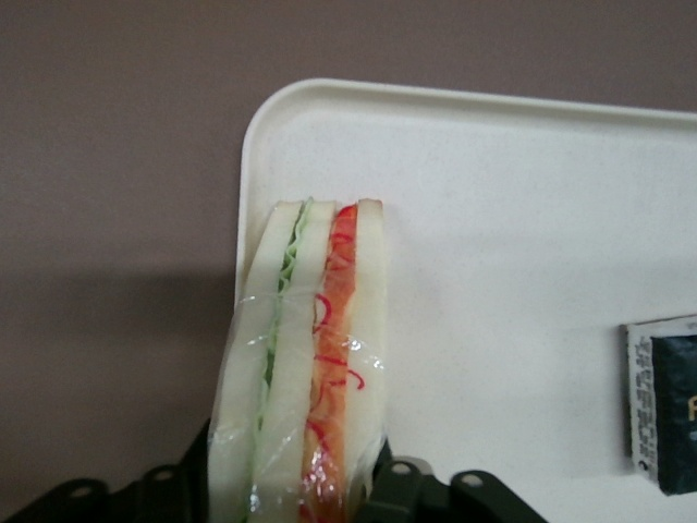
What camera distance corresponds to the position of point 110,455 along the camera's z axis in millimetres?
196

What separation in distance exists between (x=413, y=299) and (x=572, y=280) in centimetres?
8.2

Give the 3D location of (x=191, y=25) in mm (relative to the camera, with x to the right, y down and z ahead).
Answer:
(-75, -113, 197)

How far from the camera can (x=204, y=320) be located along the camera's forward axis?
0.199 m

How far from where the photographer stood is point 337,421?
0.380 feet

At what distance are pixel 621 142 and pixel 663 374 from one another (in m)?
0.114

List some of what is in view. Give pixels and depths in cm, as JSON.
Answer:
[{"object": "sandwich", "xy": [310, 349], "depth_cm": 12.9}]

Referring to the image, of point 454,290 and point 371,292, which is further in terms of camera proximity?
point 454,290

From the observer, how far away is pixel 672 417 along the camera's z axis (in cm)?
18.2

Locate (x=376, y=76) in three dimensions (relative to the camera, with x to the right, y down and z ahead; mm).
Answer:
(12, -92, 203)

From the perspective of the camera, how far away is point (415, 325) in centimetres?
20.4

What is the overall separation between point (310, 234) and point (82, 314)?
11.9cm

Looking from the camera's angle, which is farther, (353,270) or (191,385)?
(191,385)

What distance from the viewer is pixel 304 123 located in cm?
20.0

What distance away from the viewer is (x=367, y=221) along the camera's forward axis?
176 millimetres

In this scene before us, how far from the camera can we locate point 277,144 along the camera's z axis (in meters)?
0.199

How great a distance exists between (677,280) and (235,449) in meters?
0.228
